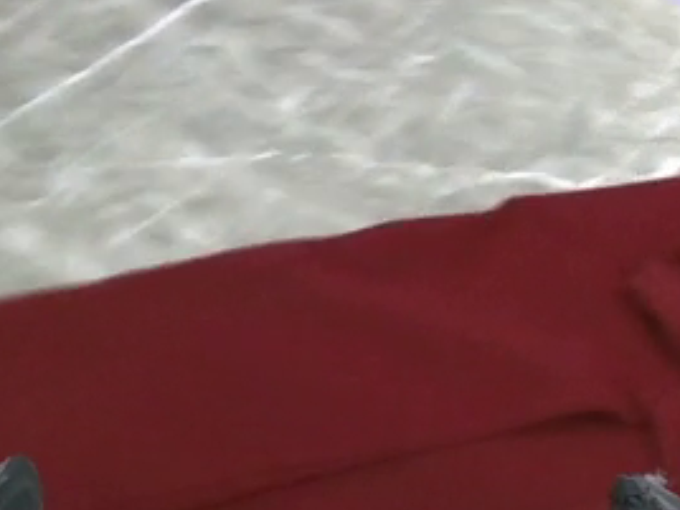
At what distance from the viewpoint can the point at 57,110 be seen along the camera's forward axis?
1.473 feet

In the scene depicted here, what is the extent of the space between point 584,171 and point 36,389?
287mm

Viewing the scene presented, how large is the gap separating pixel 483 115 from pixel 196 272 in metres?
0.179

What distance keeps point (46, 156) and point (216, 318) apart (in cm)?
10.6

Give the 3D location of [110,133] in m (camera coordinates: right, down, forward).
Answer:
(-0.101, -0.053, 0.450)

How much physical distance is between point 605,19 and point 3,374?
0.373 meters

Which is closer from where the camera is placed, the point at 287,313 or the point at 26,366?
the point at 26,366

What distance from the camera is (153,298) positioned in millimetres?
405

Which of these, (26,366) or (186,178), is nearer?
(26,366)

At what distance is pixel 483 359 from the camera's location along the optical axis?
42.4cm

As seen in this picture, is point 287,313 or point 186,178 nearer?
point 287,313

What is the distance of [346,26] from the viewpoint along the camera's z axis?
1.684ft

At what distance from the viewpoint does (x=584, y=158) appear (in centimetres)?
51.1

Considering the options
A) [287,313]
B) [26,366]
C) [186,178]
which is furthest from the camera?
[186,178]

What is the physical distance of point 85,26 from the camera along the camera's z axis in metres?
0.475

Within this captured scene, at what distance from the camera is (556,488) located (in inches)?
16.32

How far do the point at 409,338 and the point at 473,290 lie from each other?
0.041 metres

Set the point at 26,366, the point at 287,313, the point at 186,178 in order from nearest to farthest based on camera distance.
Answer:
the point at 26,366, the point at 287,313, the point at 186,178

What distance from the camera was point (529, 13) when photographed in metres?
0.549

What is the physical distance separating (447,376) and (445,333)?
1.9cm

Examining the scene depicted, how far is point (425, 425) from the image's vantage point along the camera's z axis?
0.411m

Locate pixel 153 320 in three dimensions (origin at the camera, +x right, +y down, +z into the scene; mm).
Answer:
(-75, 27, 401)

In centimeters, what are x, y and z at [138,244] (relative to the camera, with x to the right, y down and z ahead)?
(-8.5, -0.3, 42.7)
